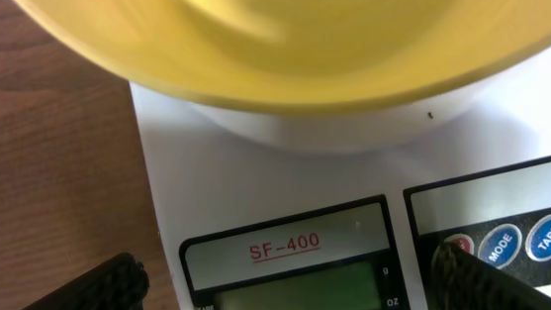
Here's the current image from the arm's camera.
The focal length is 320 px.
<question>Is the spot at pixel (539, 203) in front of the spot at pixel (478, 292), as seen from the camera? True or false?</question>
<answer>False.</answer>
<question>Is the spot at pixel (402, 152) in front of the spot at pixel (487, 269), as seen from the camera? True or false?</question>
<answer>False.</answer>
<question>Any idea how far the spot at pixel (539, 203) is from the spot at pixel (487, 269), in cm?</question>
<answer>4 cm.</answer>
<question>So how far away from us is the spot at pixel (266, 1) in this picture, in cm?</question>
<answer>9 cm.</answer>
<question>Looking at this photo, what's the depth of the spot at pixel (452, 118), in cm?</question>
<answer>9 cm.</answer>
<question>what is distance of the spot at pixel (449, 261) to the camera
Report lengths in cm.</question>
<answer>8 cm.</answer>
